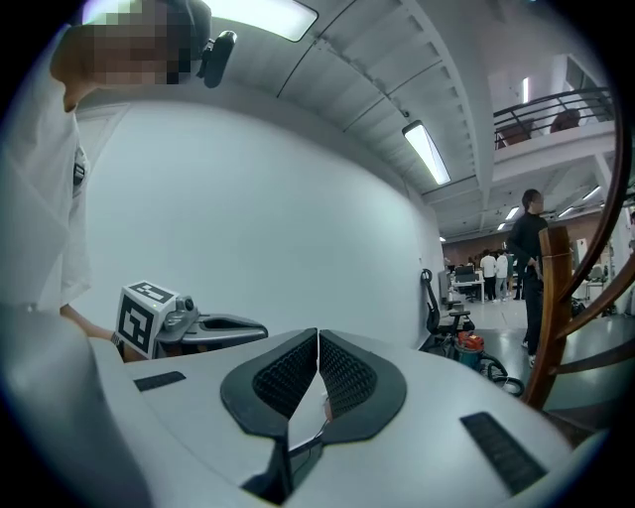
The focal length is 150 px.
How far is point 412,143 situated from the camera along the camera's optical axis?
100.6cm

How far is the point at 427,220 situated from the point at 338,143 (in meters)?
2.31

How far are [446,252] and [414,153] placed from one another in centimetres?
450.7

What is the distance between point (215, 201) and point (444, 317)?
241.2cm

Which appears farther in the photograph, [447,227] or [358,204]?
[447,227]

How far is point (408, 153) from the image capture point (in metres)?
1.55

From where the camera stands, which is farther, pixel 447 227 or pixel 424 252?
pixel 447 227

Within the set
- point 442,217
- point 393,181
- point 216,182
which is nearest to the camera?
point 216,182

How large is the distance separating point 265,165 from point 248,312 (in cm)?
76.0

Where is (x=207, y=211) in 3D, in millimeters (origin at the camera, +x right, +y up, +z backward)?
(-477, 186, -546)

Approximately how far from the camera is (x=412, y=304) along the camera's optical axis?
1.54 metres

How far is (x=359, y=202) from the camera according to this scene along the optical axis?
1182mm

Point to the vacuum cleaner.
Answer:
(470, 347)

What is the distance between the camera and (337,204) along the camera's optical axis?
101.8cm

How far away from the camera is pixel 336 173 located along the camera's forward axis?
107.3 centimetres

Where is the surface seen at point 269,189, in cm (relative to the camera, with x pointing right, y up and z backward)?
(-26.1, 34.8, -73.3)

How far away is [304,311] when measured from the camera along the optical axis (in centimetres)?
75.2

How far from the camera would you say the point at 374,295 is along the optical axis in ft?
3.68
